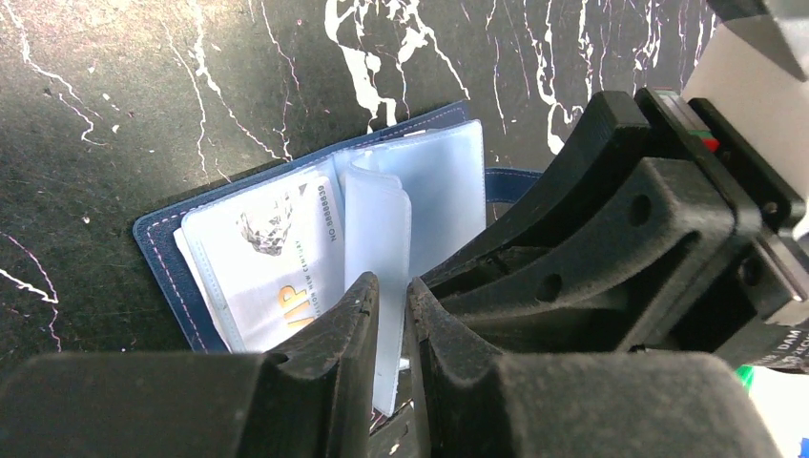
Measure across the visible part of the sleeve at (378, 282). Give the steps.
Real size: about 9.5 cm
Endpoints: (376, 170), (381, 413)
Size in the image = sqrt((381 - 376)^2 + (413 - 170)^2) = 243 px
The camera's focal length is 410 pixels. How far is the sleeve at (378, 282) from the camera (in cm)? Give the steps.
Depth = focal length * real size / size in the image = 410 * 9.5 / 243 = 16.0 cm
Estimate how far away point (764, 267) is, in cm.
8.5
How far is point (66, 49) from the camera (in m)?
0.11
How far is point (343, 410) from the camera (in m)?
0.06
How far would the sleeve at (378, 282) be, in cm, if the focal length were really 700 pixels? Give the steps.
Depth = focal length * real size / size in the image = 700 * 9.5 / 243 = 27.4 cm
